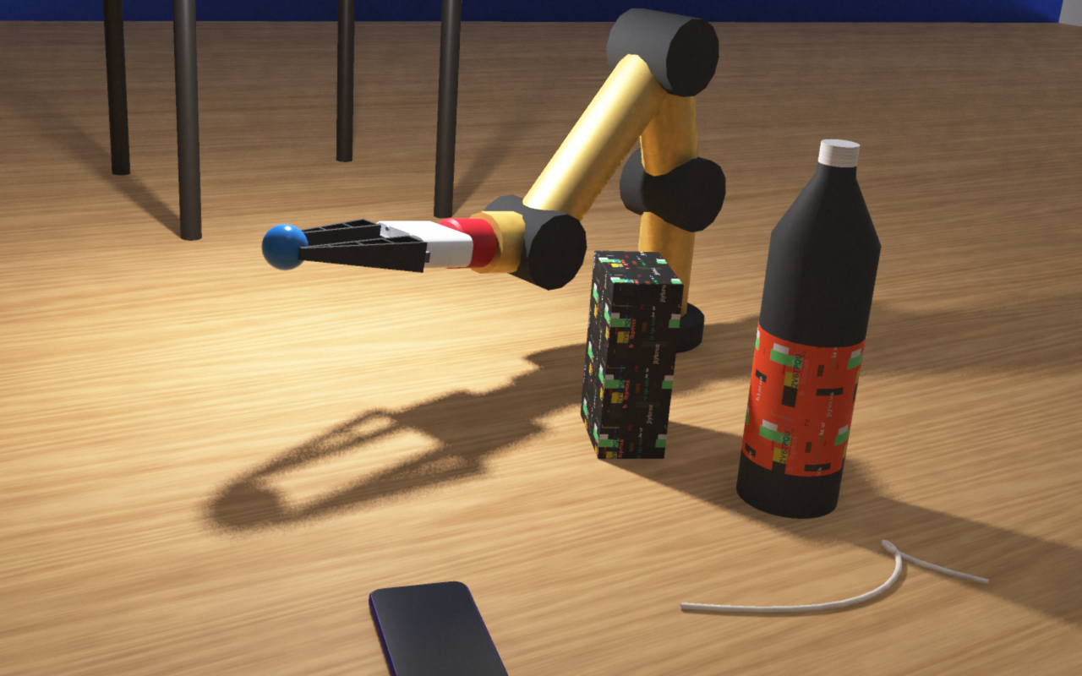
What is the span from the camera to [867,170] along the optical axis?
240.2cm

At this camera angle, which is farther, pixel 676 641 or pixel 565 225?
pixel 565 225

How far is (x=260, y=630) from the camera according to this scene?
84.9 cm

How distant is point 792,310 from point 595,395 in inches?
8.89

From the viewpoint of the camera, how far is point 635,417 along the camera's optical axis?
1.124 metres

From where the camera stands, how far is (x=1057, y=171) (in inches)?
99.24

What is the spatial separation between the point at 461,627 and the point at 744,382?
57.1 cm

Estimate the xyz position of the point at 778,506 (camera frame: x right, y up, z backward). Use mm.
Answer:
(200, -142, -1052)

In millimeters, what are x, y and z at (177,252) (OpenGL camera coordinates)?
(-473, 111, -1622)

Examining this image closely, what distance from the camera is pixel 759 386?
1039 mm

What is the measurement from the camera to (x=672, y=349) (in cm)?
110.4

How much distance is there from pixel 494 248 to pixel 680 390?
0.817 ft

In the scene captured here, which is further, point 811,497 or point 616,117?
point 616,117

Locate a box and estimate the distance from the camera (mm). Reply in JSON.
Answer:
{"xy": [631, 354], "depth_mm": 1101}

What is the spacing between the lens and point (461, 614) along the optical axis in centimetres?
86.9

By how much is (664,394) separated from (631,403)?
3.2 cm

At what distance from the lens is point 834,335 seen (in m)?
0.995

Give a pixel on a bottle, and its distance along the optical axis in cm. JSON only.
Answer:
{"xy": [810, 343], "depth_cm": 99.8}

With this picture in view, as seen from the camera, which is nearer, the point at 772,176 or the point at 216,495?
the point at 216,495
